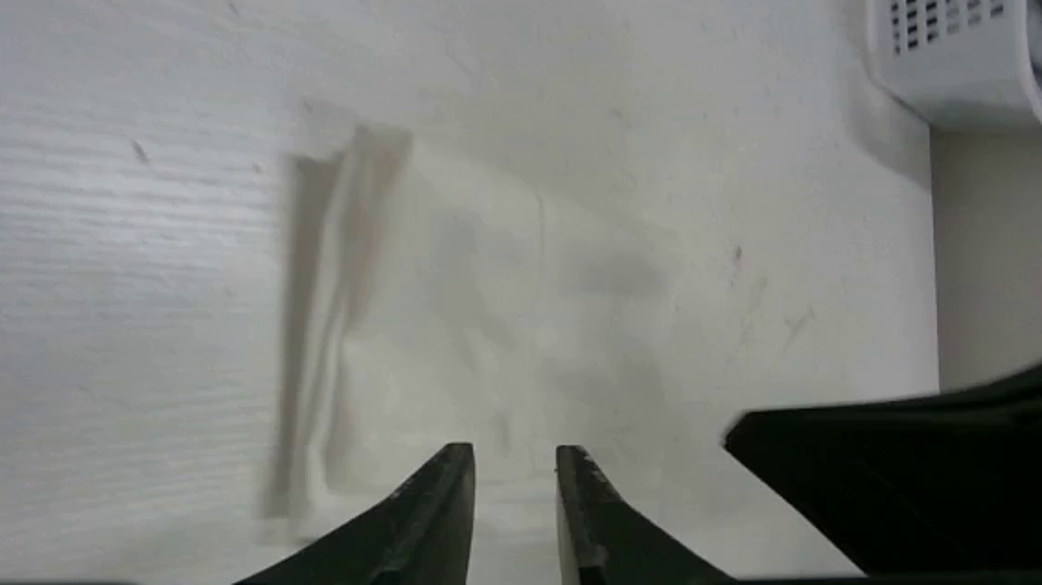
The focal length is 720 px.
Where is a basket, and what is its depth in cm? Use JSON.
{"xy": [949, 50], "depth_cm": 49.5}
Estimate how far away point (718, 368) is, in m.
0.378
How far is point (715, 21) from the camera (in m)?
0.381
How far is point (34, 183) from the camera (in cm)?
16.1
